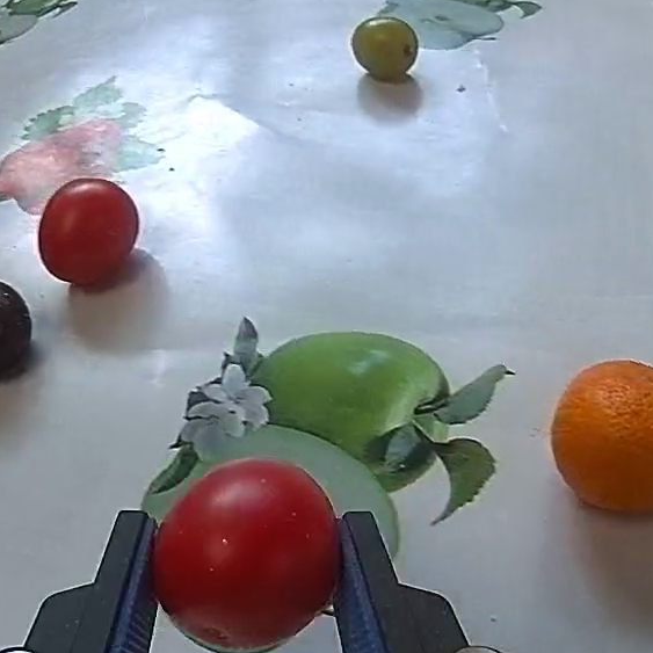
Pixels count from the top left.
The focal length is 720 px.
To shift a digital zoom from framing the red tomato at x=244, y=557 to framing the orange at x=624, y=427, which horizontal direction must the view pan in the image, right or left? Right.
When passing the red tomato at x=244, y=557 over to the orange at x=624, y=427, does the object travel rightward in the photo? Yes.
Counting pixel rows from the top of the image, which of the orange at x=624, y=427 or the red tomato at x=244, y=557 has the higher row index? The red tomato.
